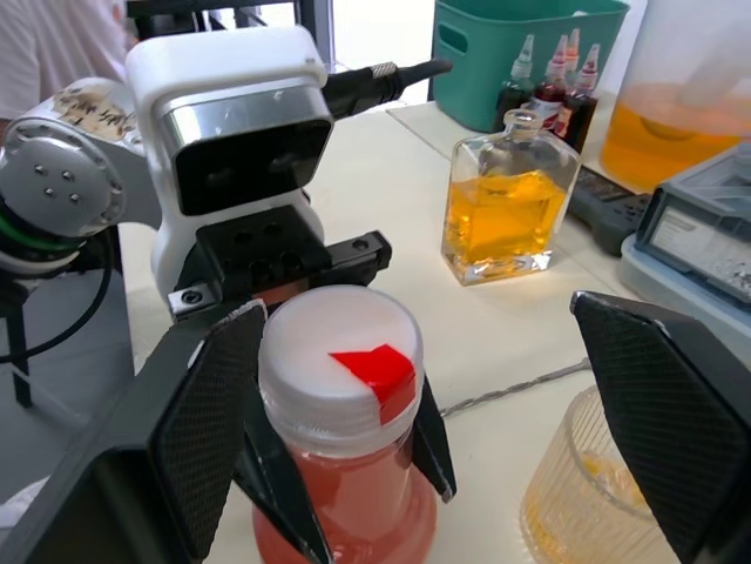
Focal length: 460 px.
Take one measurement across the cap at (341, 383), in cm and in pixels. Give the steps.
Real size ~ 4.6 cm
Edge pixels: (341, 286), (341, 457)
Size in pixels = 457 - 286 = 171 px
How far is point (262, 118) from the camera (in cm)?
11.0
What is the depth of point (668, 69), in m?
0.47
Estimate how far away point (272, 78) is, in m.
0.11
